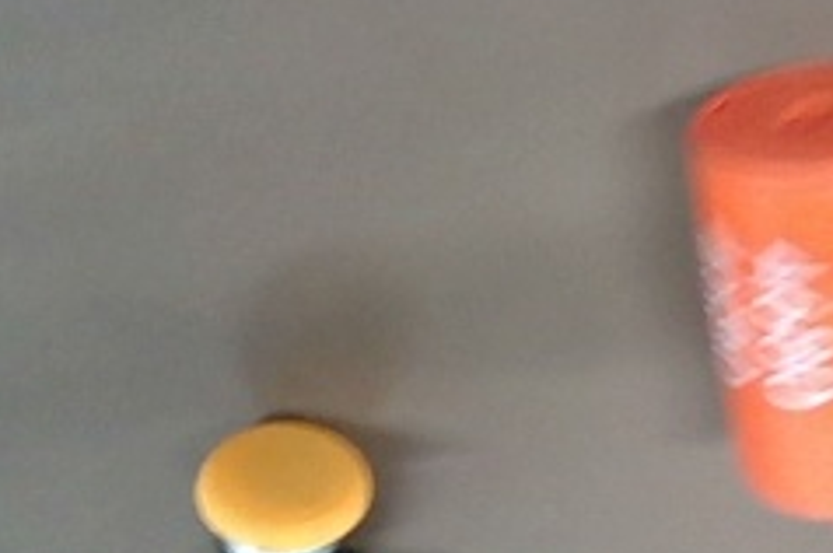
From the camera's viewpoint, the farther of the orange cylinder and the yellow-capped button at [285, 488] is the yellow-capped button.
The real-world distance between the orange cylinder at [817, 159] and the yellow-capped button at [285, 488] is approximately 6 inches.
